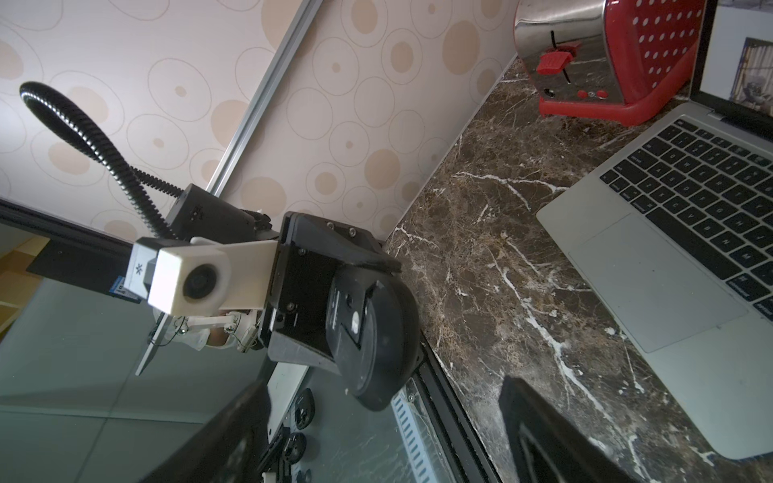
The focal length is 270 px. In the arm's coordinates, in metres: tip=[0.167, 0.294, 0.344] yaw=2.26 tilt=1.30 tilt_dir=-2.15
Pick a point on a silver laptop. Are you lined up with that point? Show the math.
Silver laptop: pixel (661, 227)
Where the gripper would land if lowered vertically: (629, 455)
Error right in the picture ≈ 0.128 m
Error up in the picture ≈ 0.191 m
Picture right, in the arm's axes = (cos(yaw), sin(yaw)) = (cos(2.26), sin(2.26)) = (-0.636, 0.772)
Picture up, in the arm's axes = (-sin(yaw), cos(yaw)) = (-0.772, -0.636)
Move = error right × picture right + error up × picture up = 0.128 × (-0.636, 0.772) + 0.191 × (-0.772, -0.636) = (-0.229, -0.023) m
New position = tip + move = (0.167, 0.294) + (-0.229, -0.023) = (-0.062, 0.271) m
Distance to move = √((-0.229)² + (-0.023)²) = 0.230 m
Lined up (within 0.02 m)? 0.230 ≥ 0.02, so no
